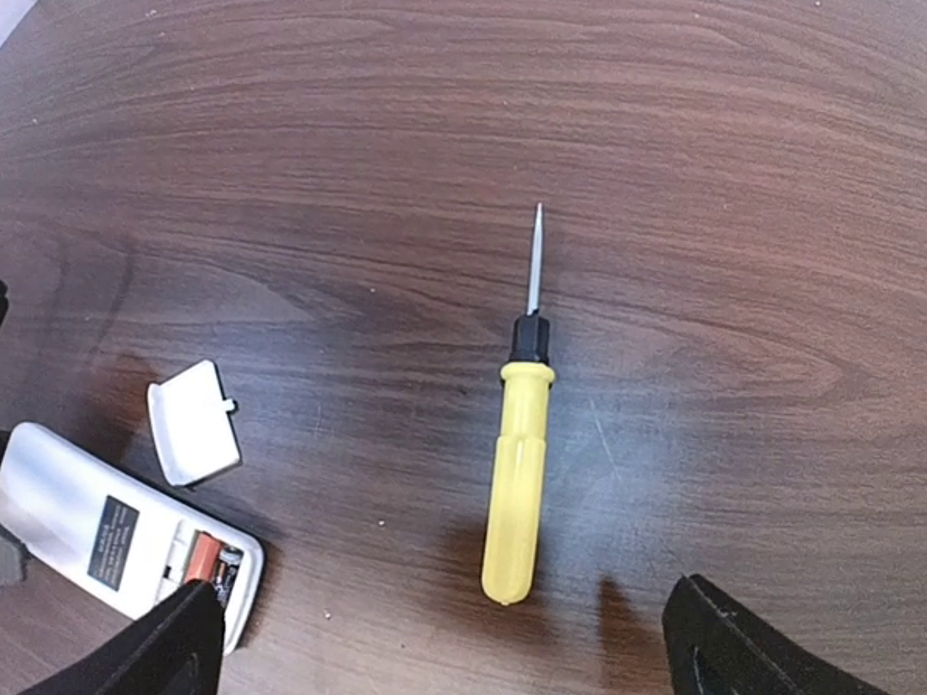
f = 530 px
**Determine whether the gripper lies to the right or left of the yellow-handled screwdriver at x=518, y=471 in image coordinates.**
Left

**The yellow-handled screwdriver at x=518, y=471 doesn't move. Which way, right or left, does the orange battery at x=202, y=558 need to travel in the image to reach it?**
Right

